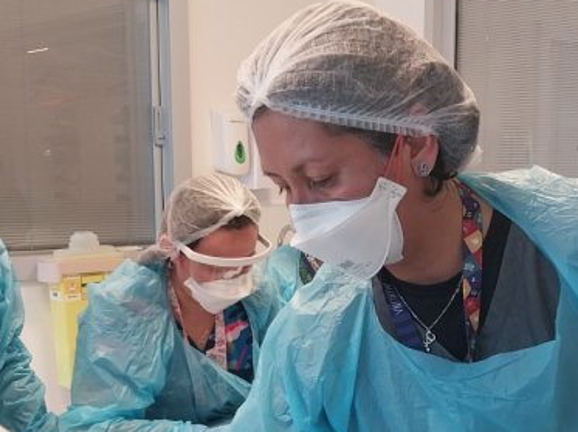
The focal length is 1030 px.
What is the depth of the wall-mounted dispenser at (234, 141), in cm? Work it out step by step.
Endpoints: (231, 115), (233, 176)
Real size ≈ 20.7 cm
Size in the image = √((233 - 231)² + (176 - 115)²) = 61 px
Depth = focal length × real size / size in the image = 1030 × 20.7 / 61 = 349.5 cm
